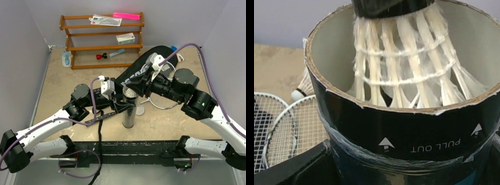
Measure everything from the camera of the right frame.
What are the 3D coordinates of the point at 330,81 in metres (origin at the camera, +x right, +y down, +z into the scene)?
(-0.016, -0.004, 0.106)

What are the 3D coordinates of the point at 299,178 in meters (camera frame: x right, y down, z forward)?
(-0.024, 0.027, 0.097)

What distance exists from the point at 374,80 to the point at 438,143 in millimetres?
27

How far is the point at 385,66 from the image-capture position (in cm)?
8.9

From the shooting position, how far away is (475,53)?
0.11 m

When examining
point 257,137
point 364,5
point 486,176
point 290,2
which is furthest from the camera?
point 290,2

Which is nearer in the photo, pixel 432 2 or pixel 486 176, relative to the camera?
pixel 432 2

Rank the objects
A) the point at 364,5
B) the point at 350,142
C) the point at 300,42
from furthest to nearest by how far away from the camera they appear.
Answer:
1. the point at 300,42
2. the point at 350,142
3. the point at 364,5

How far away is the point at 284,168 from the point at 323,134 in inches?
18.87

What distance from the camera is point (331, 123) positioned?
0.294ft

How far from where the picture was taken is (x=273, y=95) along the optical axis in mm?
646

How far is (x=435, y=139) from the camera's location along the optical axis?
0.08 metres

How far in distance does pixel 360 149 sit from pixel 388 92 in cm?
1.9

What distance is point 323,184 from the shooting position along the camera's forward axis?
0.12 m

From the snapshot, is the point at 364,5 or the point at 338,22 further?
the point at 338,22

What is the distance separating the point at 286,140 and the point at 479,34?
51.2 cm

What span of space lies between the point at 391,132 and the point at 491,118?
0.099ft

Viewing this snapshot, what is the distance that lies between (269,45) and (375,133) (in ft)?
2.90

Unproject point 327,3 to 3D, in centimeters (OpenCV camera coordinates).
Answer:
(-12.2, -22.4, 75.3)

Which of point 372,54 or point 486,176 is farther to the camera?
point 486,176

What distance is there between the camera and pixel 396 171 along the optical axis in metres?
0.09

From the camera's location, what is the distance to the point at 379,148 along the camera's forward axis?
8.3cm

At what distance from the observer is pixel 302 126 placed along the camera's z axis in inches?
23.34
